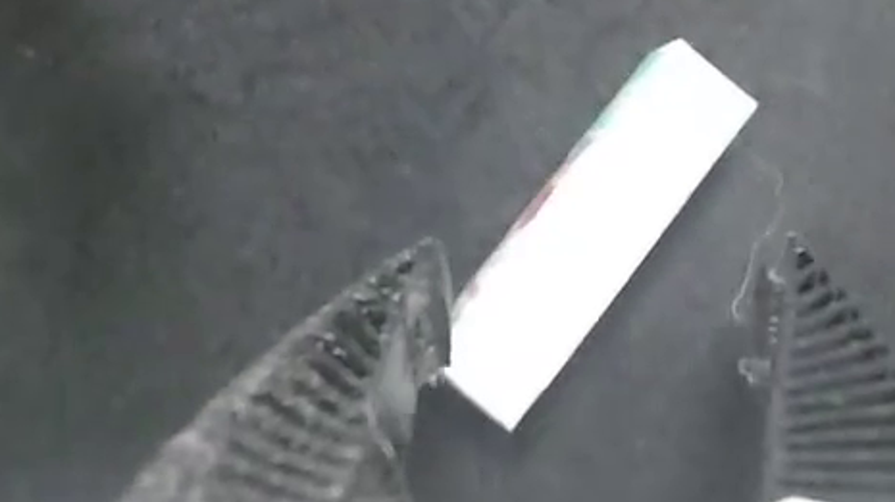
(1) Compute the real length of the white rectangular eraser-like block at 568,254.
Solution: I'd put the white rectangular eraser-like block at 568,254 at 71 millimeters.
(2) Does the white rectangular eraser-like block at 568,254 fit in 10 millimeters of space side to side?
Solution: No.
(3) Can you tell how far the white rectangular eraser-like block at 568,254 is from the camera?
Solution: Around 149 millimeters.
